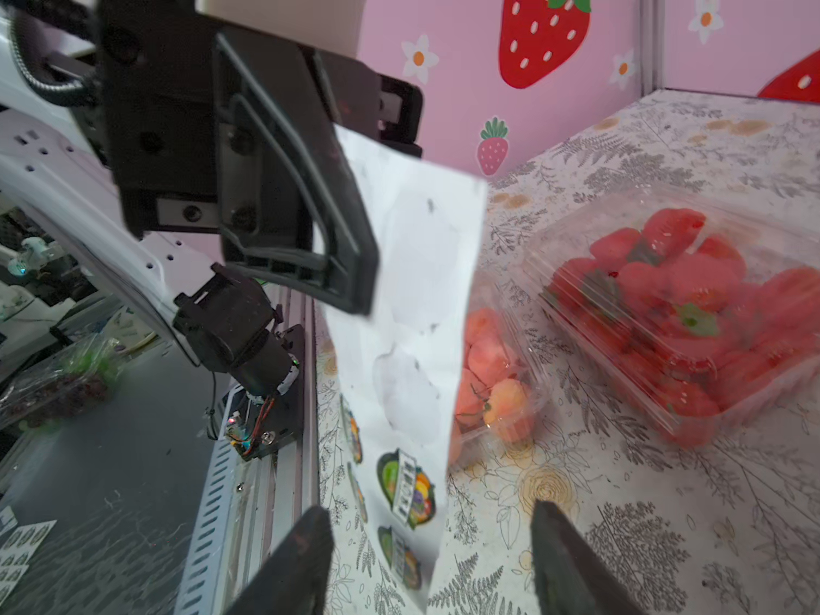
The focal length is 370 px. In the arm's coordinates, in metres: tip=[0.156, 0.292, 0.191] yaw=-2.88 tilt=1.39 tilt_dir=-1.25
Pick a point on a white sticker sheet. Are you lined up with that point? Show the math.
White sticker sheet: at (415, 316)
Going straight down, the gripper lands: below the picture
Error right in the picture ≈ 0.017 m
Error up in the picture ≈ 0.009 m
Picture right, in the arm's axes = (cos(yaw), sin(yaw)) = (cos(-2.88), sin(-2.88)) = (-0.966, -0.259)
Picture up, in the arm's axes = (-sin(yaw), cos(yaw)) = (0.259, -0.966)
Move = error right · picture right + error up · picture up = 0.017 · (-0.966, -0.259) + 0.009 · (0.259, -0.966) = (-0.014, -0.013) m
Target = tip + move = (0.156, 0.292) + (-0.014, -0.013) = (0.142, 0.279) m
Distance to move = √((-0.014)² + (-0.013)²) = 0.019 m
Lined up (within 0.02 m)? 0.019 < 0.02, so yes
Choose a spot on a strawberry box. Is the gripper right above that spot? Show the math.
Strawberry box: at (704, 316)
Going straight down, the gripper lands: below the picture
Error right in the picture ≈ 0.155 m
Error up in the picture ≈ 0.151 m
Picture right, in the arm's axes = (cos(yaw), sin(yaw)) = (cos(-2.88), sin(-2.88)) = (-0.966, -0.259)
Picture up, in the arm's axes = (-sin(yaw), cos(yaw)) = (0.259, -0.966)
Move = error right · picture right + error up · picture up = 0.155 · (-0.966, -0.259) + 0.151 · (0.259, -0.966) = (-0.111, -0.186) m
Target = tip + move = (0.156, 0.292) + (-0.111, -0.186) = (0.045, 0.106) m
Distance to move = √((-0.111)² + (-0.186)²) = 0.217 m
Lined up (within 0.02 m)? 0.217 ≥ 0.02, so no
